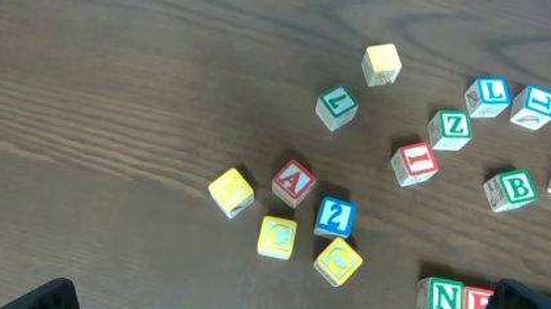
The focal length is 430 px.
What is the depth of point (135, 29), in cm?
47.9
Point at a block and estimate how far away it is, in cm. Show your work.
Pixel: (534, 101)
Edges: (528, 127), (541, 88)
Apparent span = sqrt((541 - 528)^2 + (127 - 88)^2) = 41 px
Actual span ≈ 4.1 cm
Depth = focal length * actual span / apparent span = 430 * 4.1 / 41 = 43.0 cm
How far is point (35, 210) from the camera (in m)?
0.398
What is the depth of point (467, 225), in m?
0.409
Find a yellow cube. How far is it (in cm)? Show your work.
Pixel: (339, 259)
Edges: (324, 275), (351, 249)
Apparent span = sqrt((351 - 324)^2 + (275 - 249)^2) = 37 px
Actual span ≈ 3.2 cm
Depth = focal length * actual span / apparent span = 430 * 3.2 / 37 = 37.2 cm
